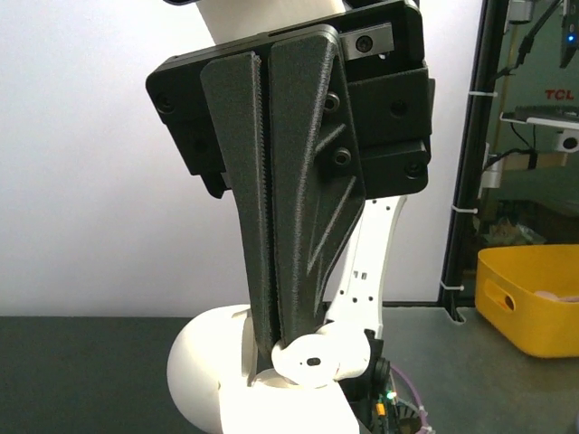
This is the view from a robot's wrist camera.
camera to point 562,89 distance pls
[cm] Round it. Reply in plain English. That's 237 centimetres.
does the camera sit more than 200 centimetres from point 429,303 No
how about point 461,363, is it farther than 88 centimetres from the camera No
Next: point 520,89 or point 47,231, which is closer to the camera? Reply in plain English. Point 47,231, it seems.
